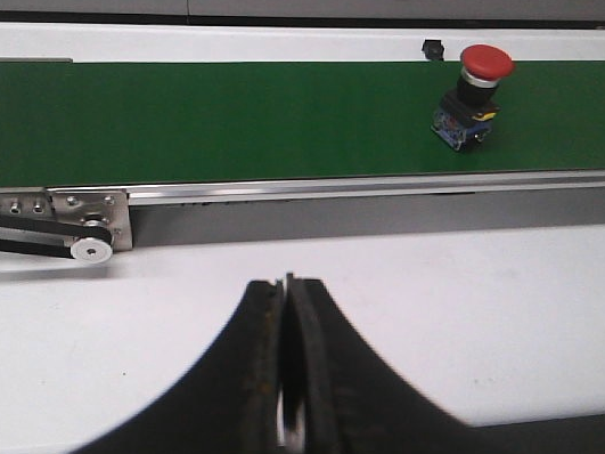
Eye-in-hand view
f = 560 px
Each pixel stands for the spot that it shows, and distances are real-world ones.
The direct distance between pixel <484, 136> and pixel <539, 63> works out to 14 cm.
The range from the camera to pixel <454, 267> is 46 cm.
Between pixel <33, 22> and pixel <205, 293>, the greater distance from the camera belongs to pixel <33, 22>.
